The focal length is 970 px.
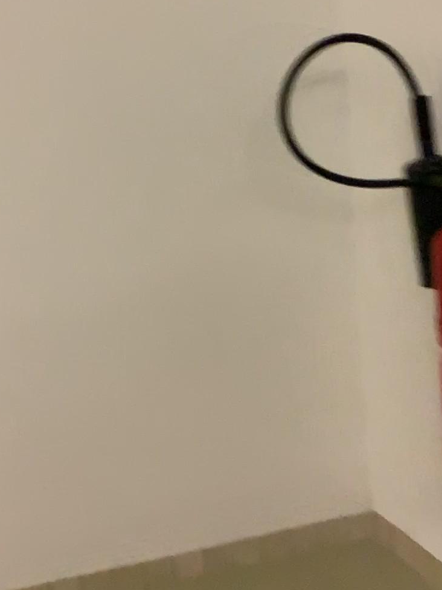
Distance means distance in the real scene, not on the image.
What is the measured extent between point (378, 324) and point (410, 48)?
0.64 meters

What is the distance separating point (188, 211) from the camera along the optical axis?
2182mm

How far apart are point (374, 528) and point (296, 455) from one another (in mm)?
289

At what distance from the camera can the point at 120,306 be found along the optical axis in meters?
2.21

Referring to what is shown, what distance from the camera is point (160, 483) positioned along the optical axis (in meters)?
2.37

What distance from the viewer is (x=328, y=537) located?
253 centimetres

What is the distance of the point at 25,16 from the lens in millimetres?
1974

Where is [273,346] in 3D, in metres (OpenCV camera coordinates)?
(0.13, 0.12, 2.33)

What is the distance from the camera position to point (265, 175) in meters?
2.20

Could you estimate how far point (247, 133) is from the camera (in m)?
2.17

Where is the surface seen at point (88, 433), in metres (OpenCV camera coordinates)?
(-0.31, 0.32, 2.29)

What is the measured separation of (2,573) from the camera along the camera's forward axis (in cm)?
233

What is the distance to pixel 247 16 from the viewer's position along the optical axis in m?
2.08

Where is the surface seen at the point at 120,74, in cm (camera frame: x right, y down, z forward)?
(-22, -47, 206)
